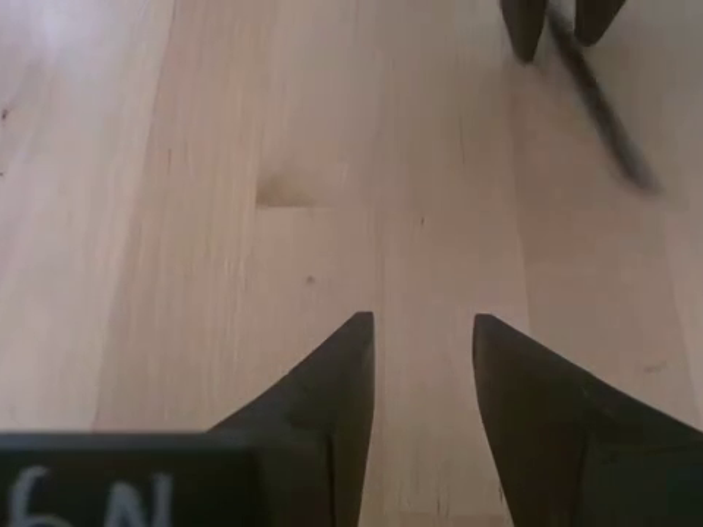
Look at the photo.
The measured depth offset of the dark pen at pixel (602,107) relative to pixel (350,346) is 8.8 centimetres.
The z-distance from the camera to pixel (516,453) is 8.4 centimetres.
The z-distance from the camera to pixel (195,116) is 19.6 centimetres.
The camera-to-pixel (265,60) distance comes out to 20.0 centimetres.
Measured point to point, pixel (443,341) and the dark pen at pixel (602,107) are 10.8 centimetres apart.
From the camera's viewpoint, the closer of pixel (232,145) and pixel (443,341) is pixel (443,341).
